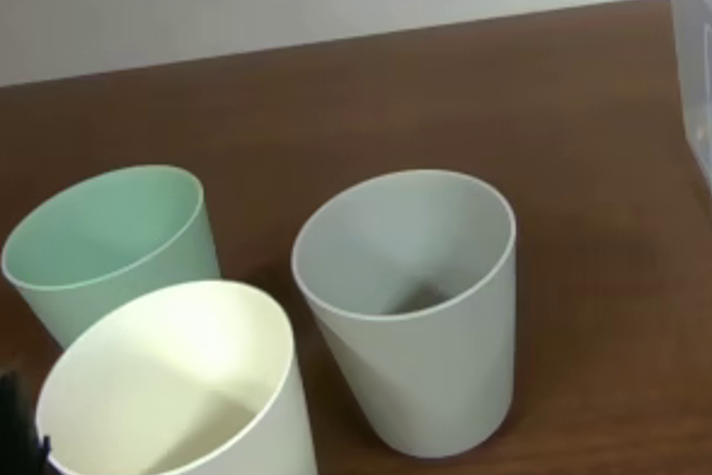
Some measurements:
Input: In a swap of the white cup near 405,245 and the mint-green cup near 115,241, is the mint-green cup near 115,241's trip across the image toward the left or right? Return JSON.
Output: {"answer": "right"}
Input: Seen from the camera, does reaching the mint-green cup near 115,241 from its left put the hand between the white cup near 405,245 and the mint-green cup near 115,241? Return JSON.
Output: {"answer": "no"}
